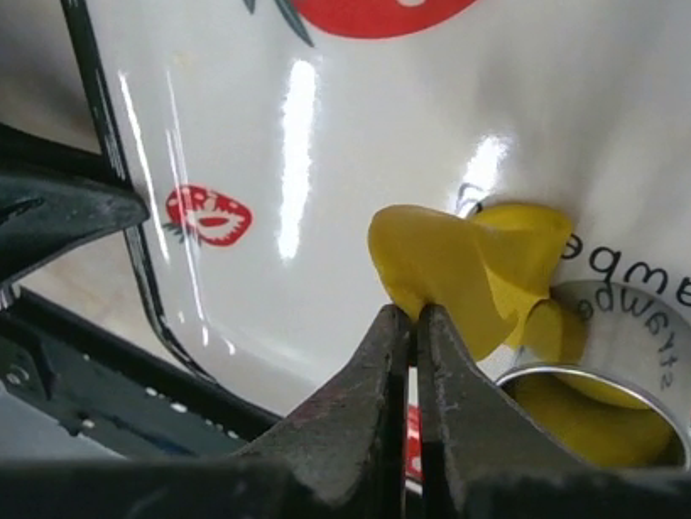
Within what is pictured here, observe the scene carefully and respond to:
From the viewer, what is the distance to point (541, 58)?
171mm

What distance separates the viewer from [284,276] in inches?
11.46

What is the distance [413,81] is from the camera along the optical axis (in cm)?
19.5

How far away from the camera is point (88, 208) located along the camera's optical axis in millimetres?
270

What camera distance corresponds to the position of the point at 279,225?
0.887 feet

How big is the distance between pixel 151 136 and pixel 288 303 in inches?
3.35

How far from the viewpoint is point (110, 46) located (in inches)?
9.68

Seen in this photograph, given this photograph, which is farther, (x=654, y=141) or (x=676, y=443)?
(x=676, y=443)

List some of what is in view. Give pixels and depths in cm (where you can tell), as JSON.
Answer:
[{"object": "dough", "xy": [463, 269], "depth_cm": 15.8}, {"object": "metal ring", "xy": [624, 338]}]

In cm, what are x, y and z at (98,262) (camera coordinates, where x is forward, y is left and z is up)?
(36.4, 11.6, -0.1)

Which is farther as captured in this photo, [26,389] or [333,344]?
[26,389]

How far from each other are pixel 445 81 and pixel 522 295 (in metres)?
0.061

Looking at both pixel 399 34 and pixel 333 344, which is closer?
pixel 399 34

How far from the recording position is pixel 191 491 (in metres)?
0.035

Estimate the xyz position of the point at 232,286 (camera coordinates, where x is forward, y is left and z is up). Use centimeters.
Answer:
(31.5, 4.6, -1.1)

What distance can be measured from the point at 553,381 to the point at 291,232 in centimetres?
10.8

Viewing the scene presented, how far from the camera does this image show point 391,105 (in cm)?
20.6

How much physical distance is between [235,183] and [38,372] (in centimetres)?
28.4
